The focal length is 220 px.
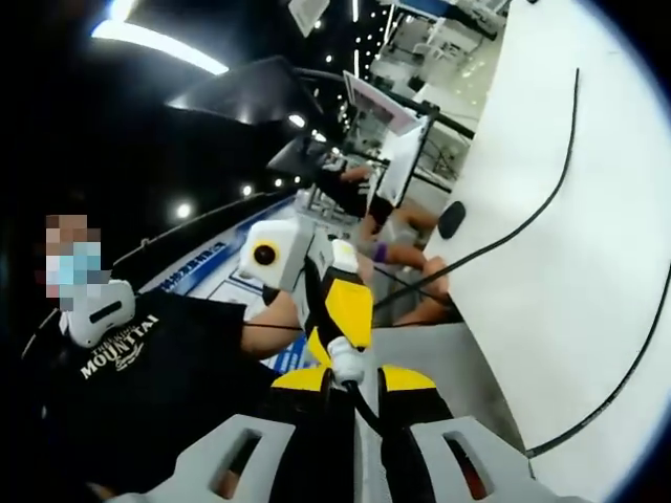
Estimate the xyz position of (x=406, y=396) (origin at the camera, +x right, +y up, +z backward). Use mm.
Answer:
(23, -53, -71)

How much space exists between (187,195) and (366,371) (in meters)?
2.608

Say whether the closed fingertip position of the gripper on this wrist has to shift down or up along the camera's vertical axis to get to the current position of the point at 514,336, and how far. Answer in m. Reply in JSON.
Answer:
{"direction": "down", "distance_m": 0.039}

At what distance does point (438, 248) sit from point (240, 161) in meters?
3.030

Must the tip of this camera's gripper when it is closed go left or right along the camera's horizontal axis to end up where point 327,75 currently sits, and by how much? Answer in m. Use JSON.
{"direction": "left", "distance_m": 0.060}

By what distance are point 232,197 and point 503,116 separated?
3.189 metres

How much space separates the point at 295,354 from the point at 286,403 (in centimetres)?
174.7

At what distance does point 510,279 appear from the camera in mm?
260

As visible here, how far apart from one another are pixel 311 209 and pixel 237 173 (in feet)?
6.246

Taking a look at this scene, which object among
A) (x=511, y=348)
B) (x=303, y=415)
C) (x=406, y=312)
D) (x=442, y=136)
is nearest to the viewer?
(x=303, y=415)

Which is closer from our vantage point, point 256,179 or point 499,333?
point 499,333

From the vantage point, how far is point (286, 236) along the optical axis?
0.620ft

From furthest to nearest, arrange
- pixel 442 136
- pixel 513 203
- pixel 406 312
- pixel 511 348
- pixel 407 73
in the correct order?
pixel 407 73, pixel 442 136, pixel 406 312, pixel 513 203, pixel 511 348

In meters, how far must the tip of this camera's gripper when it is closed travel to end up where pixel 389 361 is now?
0.223

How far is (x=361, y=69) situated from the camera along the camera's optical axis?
4.365m

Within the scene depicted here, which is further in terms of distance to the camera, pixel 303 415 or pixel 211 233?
pixel 211 233

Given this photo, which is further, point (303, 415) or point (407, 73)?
point (407, 73)

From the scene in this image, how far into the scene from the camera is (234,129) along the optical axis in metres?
2.219

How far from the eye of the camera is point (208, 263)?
1946mm

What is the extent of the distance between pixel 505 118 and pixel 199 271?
2.371 meters

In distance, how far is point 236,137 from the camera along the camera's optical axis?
2.340 meters

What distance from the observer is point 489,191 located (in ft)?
1.210

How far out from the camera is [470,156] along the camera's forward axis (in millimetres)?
475

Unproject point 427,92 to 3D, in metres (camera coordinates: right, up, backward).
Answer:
(0.868, 1.771, -1.735)

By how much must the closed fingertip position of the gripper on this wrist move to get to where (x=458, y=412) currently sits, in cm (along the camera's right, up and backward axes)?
(15.3, -15.0, -9.8)

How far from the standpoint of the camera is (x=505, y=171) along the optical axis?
0.321m

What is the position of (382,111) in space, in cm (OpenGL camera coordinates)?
(11.8, 47.5, -58.9)
